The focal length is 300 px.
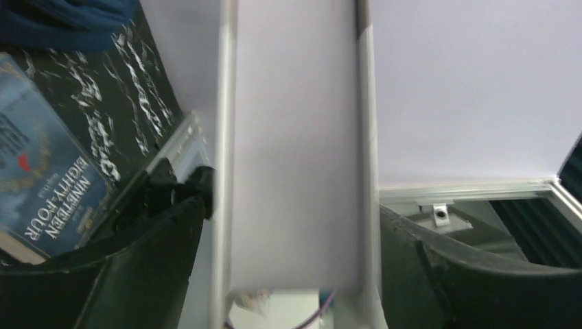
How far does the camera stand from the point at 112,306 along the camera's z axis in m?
0.075

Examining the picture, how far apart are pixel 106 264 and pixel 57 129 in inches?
14.59

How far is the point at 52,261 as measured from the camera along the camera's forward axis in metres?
0.074

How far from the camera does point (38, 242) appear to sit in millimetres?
314

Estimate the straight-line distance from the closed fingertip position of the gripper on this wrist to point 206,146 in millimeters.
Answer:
713

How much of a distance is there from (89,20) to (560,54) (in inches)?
32.20

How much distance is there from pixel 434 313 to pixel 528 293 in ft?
0.118

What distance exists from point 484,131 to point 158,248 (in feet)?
2.650

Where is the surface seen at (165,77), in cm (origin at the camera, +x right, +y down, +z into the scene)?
(-26.0, -19.4, 63.7)

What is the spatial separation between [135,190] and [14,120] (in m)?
0.216

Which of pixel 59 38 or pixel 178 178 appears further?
pixel 178 178

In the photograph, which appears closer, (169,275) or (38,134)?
(169,275)

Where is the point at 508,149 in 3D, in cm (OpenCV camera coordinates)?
(56.0, -4.4, 73.6)

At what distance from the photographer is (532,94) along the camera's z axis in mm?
641

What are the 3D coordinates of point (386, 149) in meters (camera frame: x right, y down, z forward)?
(0.257, -0.047, 0.758)

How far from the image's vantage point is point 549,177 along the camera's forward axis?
78.2cm

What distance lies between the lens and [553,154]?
73.7 cm

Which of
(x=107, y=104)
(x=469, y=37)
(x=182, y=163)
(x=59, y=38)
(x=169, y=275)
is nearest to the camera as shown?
(x=169, y=275)

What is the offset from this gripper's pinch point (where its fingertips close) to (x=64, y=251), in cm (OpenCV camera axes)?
(-25.7, 8.1, 19.4)

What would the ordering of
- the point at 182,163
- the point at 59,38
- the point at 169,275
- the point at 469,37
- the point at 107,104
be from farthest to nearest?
1. the point at 182,163
2. the point at 469,37
3. the point at 107,104
4. the point at 59,38
5. the point at 169,275

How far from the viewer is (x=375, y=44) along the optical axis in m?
0.604

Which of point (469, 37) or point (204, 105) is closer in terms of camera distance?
point (469, 37)

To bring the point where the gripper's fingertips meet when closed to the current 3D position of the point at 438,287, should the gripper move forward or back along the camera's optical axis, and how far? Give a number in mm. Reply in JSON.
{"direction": "back", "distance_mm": 70}

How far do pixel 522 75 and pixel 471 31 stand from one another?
0.162m

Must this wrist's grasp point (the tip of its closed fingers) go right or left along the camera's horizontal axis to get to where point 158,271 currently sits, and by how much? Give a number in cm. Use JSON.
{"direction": "left", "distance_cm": 4.2}

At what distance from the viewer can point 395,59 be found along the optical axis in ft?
2.034

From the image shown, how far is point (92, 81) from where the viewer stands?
1.423 ft
